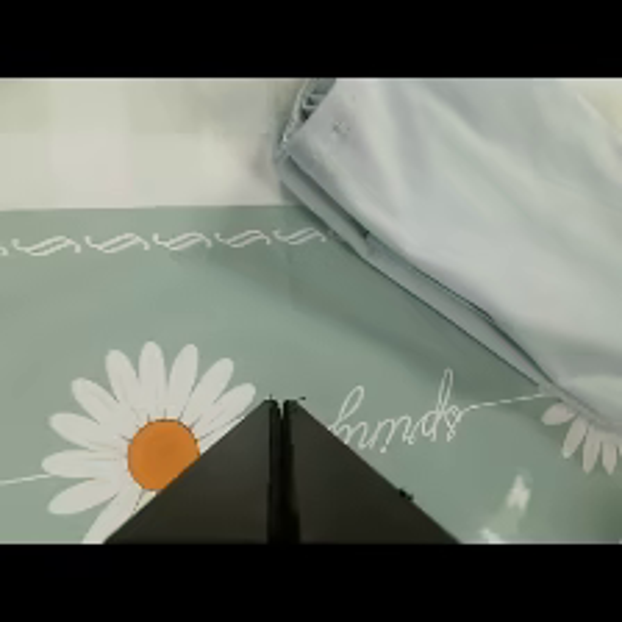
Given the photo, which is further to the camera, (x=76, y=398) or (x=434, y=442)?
(x=434, y=442)

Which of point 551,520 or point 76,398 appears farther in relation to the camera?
point 551,520

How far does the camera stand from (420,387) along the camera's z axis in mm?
414

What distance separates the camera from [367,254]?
0.407m

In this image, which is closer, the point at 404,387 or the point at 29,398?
the point at 29,398

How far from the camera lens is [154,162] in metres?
0.361

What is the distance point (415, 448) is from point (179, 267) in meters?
0.180

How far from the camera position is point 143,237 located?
0.355 metres

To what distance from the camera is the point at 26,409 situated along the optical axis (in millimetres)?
326

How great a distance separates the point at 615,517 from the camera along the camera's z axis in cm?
47.0

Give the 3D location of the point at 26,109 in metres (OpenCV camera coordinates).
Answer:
(-0.133, -0.108, 0.337)

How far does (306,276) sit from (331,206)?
0.151ft

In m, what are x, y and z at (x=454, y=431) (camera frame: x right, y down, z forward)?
(0.104, 0.070, 0.421)

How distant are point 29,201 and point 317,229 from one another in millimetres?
160

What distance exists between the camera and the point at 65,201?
0.342 m

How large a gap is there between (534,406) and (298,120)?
244 millimetres

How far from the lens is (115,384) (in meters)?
0.343

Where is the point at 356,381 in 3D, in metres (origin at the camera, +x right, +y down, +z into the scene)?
(0.040, 0.036, 0.397)

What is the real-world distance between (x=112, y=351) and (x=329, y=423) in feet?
0.427

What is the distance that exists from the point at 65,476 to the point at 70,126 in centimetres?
17.9

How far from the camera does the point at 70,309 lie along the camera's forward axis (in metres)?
0.338
